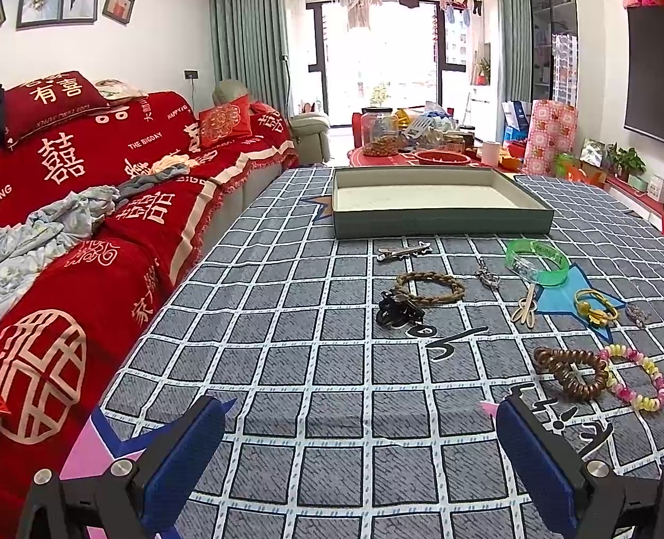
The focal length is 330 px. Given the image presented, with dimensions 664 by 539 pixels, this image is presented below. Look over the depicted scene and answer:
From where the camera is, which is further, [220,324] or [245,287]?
[245,287]

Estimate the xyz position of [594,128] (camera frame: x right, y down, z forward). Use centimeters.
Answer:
(221.7, -132.4, 196.0)

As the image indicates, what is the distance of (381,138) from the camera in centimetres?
127.8

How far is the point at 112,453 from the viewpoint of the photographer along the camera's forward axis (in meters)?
0.155

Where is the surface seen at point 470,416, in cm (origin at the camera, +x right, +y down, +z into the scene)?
(8.2, 8.7, 16.8)

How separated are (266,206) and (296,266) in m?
0.206

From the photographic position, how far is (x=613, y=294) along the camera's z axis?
248mm

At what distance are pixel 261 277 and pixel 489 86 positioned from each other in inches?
172.08

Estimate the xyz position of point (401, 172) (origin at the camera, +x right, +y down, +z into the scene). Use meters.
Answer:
(0.116, -0.170, 0.537)

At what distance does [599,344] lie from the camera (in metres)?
0.197

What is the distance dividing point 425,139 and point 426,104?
1.120 ft

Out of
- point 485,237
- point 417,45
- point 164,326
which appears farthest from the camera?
point 417,45

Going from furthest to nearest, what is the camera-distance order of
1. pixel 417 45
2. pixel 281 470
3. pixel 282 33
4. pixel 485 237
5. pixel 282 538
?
pixel 417 45 > pixel 282 33 > pixel 485 237 > pixel 281 470 > pixel 282 538

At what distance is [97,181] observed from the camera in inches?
46.02

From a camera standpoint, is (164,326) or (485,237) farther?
(485,237)

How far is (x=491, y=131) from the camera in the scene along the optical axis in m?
3.251

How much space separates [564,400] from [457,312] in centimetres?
11.4

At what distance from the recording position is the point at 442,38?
372.1 cm

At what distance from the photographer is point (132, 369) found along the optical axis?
8.62 inches

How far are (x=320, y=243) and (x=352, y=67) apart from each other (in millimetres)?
4719

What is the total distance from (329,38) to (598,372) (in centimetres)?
505.6

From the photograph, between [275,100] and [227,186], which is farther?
[275,100]

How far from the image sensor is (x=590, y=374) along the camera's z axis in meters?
0.174
